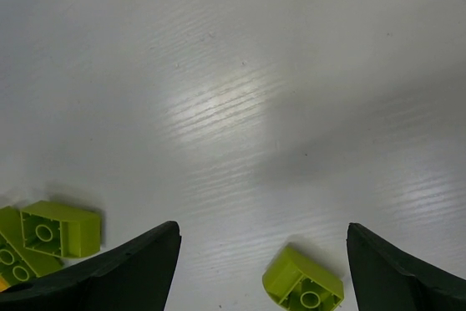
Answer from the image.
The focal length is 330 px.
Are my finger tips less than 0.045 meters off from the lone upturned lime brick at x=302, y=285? no
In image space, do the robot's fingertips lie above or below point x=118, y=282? above
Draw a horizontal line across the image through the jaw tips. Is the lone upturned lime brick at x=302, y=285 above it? no
